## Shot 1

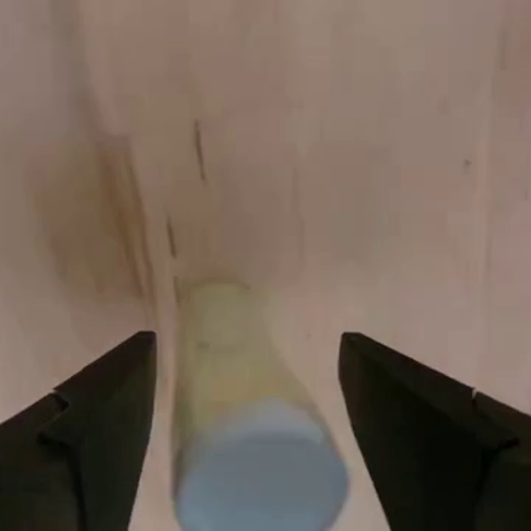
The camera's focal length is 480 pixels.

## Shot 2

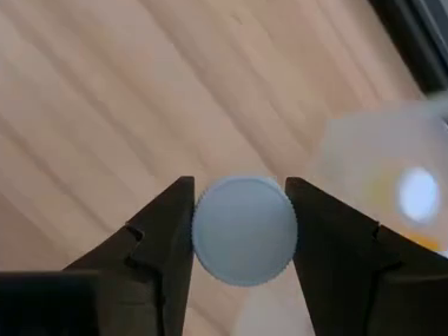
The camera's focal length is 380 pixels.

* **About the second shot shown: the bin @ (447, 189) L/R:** Right
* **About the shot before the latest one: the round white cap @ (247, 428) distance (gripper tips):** 4.5 cm
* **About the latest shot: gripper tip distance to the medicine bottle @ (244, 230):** 1.9 cm
